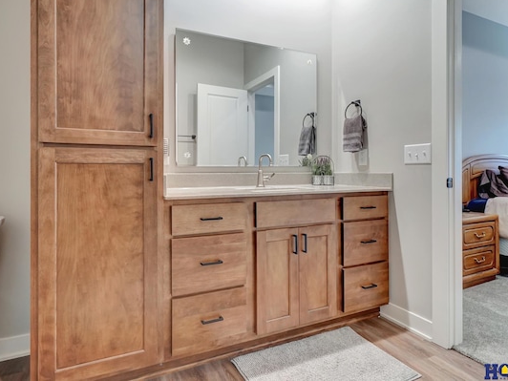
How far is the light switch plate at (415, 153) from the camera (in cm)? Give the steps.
Opposite edges: (403, 153), (431, 153)
True size: about 16.4 cm
Apparent size = 431 - 403 = 28 px
Focal length: about 320 px
Distance from the camera = focal length * true size / apparent size = 320 * 16.4 / 28 = 187.4 cm
